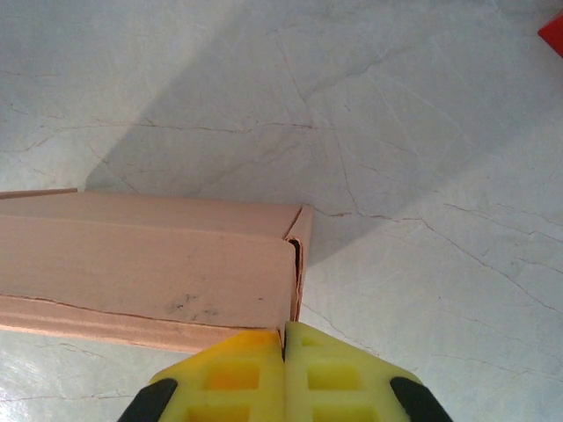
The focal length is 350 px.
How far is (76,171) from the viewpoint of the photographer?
0.22 m

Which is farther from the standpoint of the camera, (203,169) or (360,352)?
(203,169)

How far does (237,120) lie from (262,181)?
0.127ft

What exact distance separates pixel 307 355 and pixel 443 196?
0.512ft

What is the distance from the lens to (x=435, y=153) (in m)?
0.19

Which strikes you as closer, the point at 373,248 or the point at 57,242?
the point at 57,242

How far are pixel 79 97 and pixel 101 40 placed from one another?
0.122 ft

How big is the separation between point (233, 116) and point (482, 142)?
142 mm

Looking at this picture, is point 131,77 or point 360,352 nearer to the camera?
point 360,352

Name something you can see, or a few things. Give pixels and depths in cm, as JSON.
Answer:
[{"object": "box", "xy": [149, 264], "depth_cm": 11.0}]

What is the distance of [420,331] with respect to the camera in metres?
0.20

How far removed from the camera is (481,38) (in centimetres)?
18.4

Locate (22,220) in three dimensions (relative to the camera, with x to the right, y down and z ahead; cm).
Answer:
(-9.9, 0.3, 13.3)

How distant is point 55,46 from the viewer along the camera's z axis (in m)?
0.21

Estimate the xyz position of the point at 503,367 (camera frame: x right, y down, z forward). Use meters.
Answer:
(0.133, 0.092, 0.202)

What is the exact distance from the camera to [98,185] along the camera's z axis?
0.728 ft

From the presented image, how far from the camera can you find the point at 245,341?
3.11 inches

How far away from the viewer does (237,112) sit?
0.672ft
